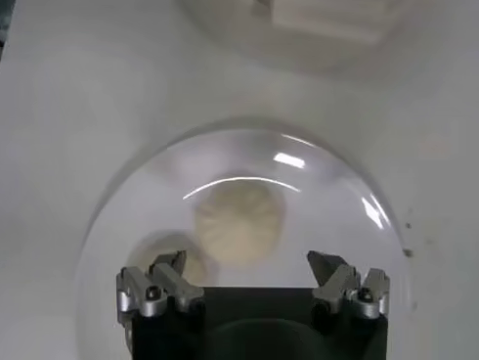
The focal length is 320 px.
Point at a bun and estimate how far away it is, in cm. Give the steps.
Pixel: (236, 224)
Opposite edges: (195, 223), (283, 223)
Apparent span = 283 - 195 = 88 px
True span: about 8.5 cm
Depth = focal length * true span / apparent span = 320 * 8.5 / 88 = 30.9 cm
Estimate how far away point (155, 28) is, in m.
0.330
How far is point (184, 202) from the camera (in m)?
0.300
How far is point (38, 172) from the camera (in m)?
0.298
